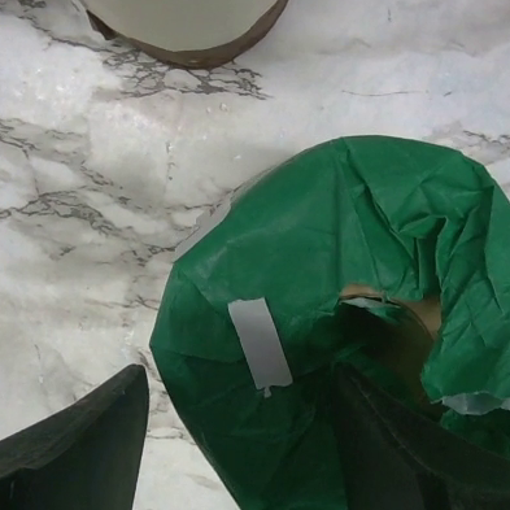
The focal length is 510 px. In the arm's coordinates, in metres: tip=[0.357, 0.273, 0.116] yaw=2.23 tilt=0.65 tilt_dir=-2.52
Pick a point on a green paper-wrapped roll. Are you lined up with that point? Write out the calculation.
Green paper-wrapped roll: at (404, 219)
Going straight down, the gripper lands at: (238, 375)
Error right in the image ≈ 0.039 m
Error up in the image ≈ 0.046 m
Image right, in the arm's axes = (cos(yaw), sin(yaw)) = (cos(2.23), sin(2.23)) = (-0.612, 0.790)
Image up, in the arm's axes = (-sin(yaw), cos(yaw)) = (-0.790, -0.612)
Move = error right × image right + error up × image up = 0.039 × (-0.612, 0.790) + 0.046 × (-0.790, -0.612) = (-0.060, 0.003) m
New position = tip + move = (0.357, 0.273) + (-0.060, 0.003) = (0.297, 0.276) m
Length of the move = √((-0.060)² + 0.003²) = 0.060 m
Lined up (within 0.02 m)? 0.060 ≥ 0.02, so no
